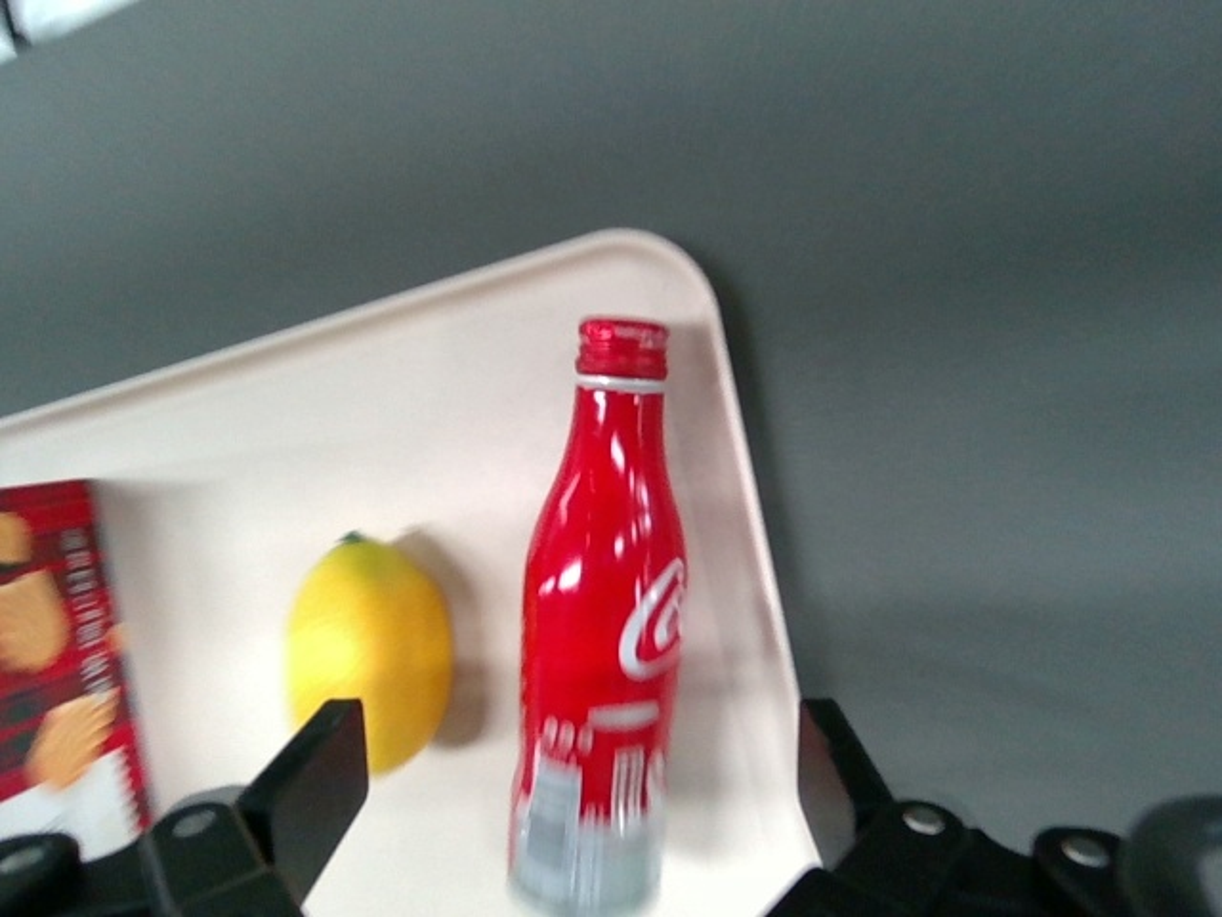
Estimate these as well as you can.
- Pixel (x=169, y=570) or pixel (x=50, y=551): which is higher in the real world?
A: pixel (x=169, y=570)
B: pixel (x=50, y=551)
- B
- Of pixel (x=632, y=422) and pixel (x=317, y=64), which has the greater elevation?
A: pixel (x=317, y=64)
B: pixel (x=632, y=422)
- B
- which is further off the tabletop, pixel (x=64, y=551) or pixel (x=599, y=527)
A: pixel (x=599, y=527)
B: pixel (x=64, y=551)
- A
